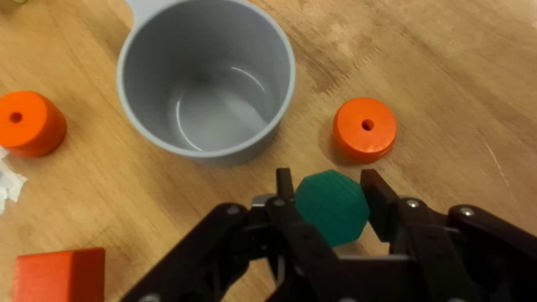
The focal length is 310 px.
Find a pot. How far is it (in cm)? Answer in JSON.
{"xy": [210, 31], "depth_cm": 17.3}
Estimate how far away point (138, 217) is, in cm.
18.9
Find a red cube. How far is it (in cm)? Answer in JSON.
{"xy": [58, 275], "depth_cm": 14.9}
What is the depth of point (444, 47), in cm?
21.9
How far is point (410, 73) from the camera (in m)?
0.214
